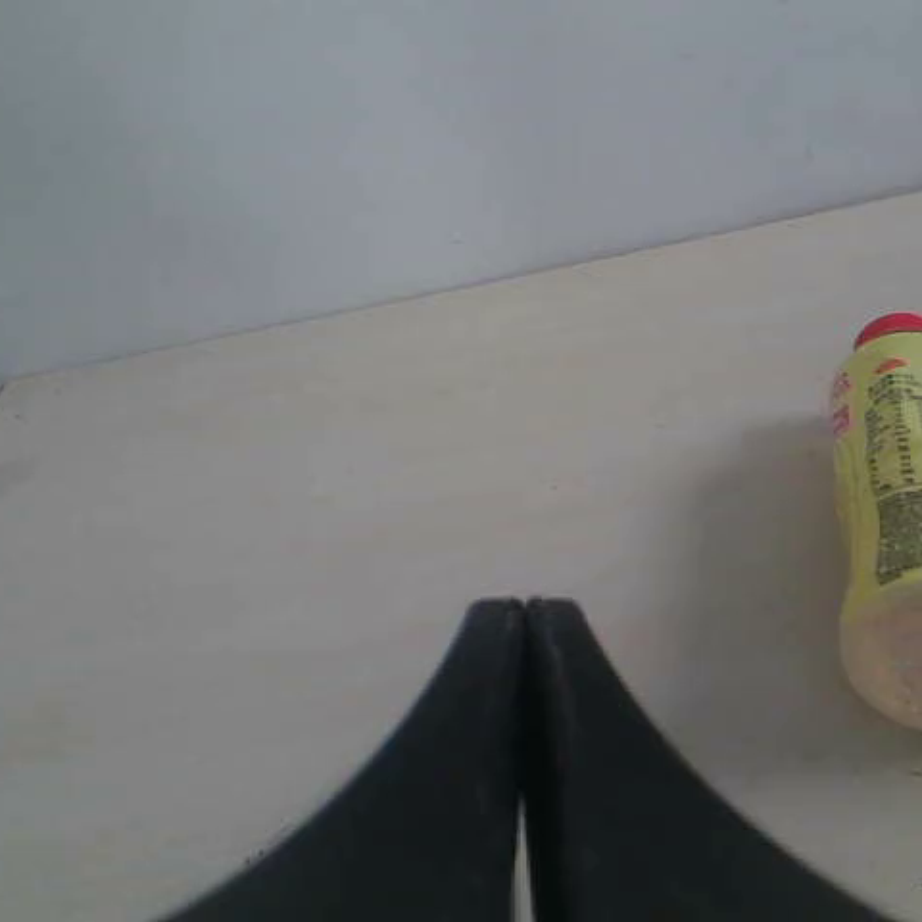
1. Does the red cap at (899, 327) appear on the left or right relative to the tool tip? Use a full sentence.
Relative to my fingers, the red cap at (899, 327) is on my right.
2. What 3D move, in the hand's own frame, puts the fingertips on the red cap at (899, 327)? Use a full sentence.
The TCP reaches the red cap at (899, 327) after a tool-frame translation of 16.6 cm to the right, 3.9 cm down and 30.9 cm forward.
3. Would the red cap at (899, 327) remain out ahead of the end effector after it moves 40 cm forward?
No
